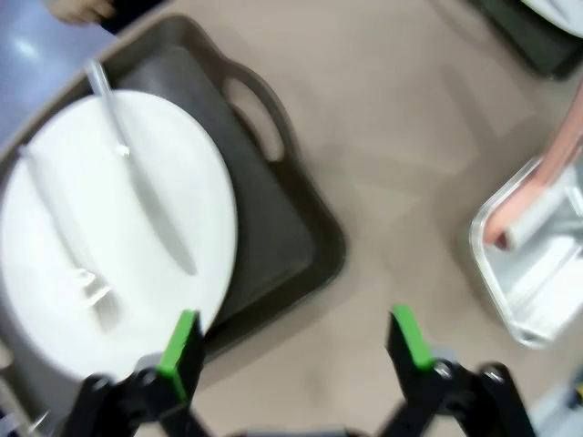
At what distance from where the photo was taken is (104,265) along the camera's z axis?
0.828ft

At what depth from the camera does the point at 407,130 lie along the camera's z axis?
0.880 feet

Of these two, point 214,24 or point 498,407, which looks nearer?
point 498,407

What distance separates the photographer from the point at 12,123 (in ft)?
3.68

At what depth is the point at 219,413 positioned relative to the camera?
0.840 ft

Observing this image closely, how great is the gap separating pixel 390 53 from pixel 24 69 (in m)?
1.81

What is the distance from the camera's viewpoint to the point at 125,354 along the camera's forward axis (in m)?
0.24

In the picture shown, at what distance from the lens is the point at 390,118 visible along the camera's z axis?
0.884 ft

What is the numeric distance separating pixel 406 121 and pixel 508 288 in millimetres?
179

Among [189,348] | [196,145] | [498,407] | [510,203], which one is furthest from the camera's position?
[196,145]

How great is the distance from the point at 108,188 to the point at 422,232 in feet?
0.88

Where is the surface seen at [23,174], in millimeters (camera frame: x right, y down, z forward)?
(-271, -50, 255)

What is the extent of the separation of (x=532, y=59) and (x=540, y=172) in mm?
194

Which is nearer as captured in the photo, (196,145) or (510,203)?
(510,203)

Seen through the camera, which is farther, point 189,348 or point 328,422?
point 328,422

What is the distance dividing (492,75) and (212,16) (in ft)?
0.95

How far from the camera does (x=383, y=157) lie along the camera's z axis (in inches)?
10.53

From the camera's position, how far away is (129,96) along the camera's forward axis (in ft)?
0.83

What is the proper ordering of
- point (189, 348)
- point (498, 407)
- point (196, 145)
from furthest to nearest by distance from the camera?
1. point (196, 145)
2. point (189, 348)
3. point (498, 407)

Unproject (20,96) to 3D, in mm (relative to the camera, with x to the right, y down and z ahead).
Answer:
(-1318, -618, 1136)

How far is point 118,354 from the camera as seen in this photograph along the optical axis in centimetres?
24.1

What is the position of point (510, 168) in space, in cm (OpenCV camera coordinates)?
(20.8, -5.2, 26.2)

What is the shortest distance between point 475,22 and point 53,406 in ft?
2.05
